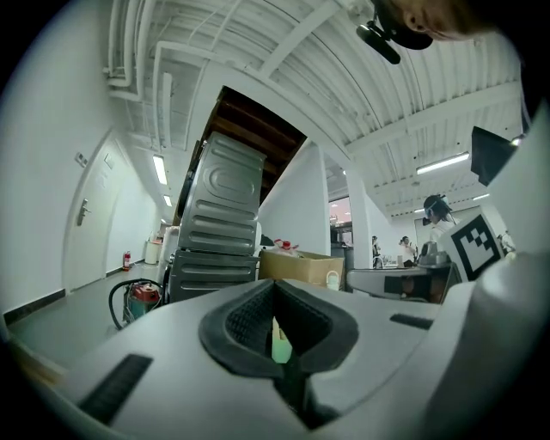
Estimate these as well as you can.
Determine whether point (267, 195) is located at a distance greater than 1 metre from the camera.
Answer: Yes.
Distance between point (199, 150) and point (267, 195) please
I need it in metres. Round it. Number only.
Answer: 1.3
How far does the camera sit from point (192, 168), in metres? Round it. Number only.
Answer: 0.7
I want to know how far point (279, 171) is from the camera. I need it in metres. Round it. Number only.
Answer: 2.0
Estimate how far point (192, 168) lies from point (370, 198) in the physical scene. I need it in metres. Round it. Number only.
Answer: 4.8
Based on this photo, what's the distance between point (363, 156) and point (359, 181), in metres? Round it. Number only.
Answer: 0.7
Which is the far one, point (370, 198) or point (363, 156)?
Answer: point (370, 198)
